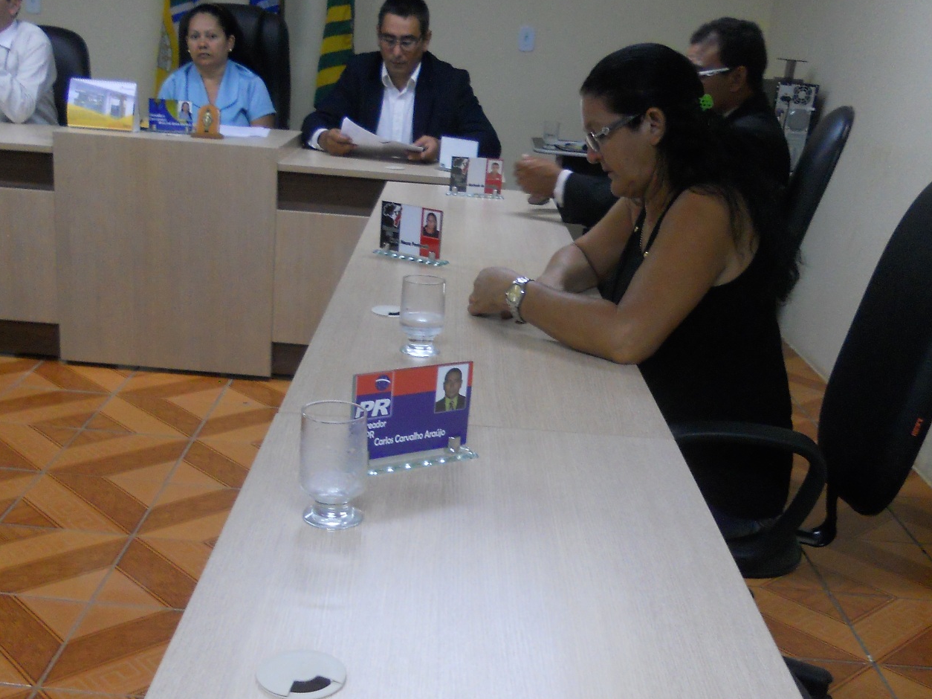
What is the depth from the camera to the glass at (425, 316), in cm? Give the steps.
Edge pixels: (424, 274), (417, 357)
Actual span across the view ≈ 13.6 cm
Apparent span = √((424 - 417)² + (357 - 274)²) = 83 px
Focal length ≈ 1160 px
Depth = focal length × actual span / apparent span = 1160 × 13.6 / 83 = 190.1 cm
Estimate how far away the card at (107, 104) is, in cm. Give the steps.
Edge pixels: (66, 101), (136, 106)
Actual span across the view ≈ 23.7 cm
Apparent span = √((136 - 66)² + (106 - 101)²) = 70 px
Depth = focal length × actual span / apparent span = 1160 × 23.7 / 70 = 392.7 cm
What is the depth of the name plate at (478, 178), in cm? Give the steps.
Edge pixels: (449, 178), (503, 178)
Actual span across the view ≈ 15.6 cm
Apparent span = 503 - 449 = 54 px
Depth = focal length × actual span / apparent span = 1160 × 15.6 / 54 = 335.1 cm
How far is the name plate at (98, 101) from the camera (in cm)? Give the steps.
Edge pixels: (66, 100), (136, 105)
Actual span across the view ≈ 23.9 cm
Apparent span = √((136 - 66)² + (105 - 100)²) = 70 px
Depth = focal length × actual span / apparent span = 1160 × 23.9 / 70 = 396.1 cm
